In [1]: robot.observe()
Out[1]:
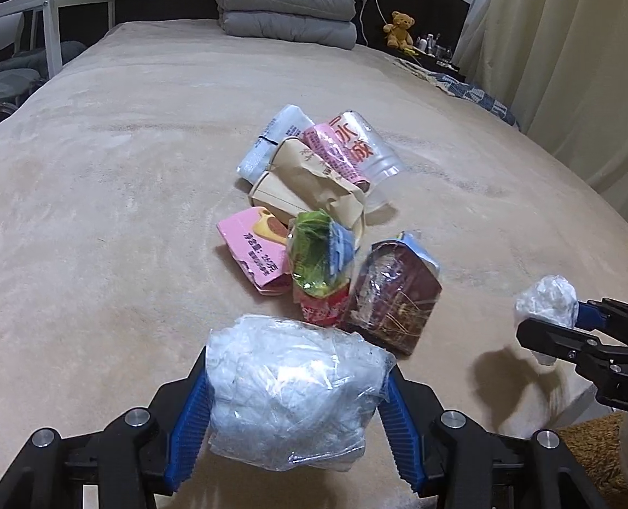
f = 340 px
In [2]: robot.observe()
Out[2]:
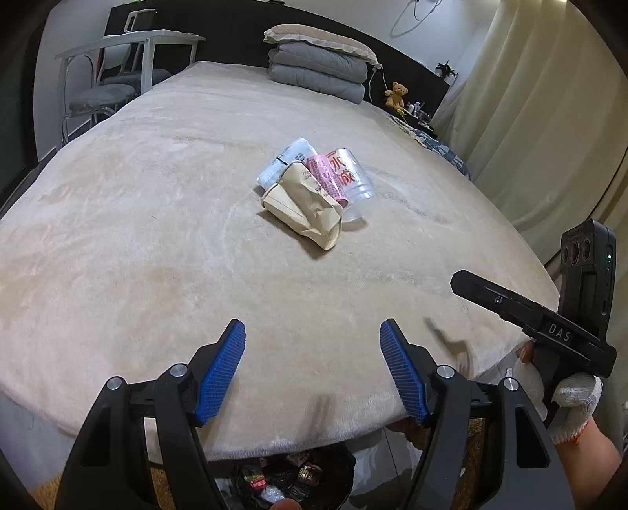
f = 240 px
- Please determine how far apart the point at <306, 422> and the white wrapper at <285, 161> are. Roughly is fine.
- Approximately 0.26 meters
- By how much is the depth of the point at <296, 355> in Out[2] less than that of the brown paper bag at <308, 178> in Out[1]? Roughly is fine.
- 0.07 meters
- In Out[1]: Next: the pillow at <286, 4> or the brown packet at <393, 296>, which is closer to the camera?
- The brown packet
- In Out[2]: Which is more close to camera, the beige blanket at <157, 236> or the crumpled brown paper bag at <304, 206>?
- The beige blanket
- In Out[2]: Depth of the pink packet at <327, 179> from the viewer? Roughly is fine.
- Approximately 0.25 meters
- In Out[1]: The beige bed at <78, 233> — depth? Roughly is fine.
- Approximately 0.20 meters
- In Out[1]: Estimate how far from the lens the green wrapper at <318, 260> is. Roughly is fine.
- Approximately 0.19 meters
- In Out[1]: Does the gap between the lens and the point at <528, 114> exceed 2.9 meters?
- No
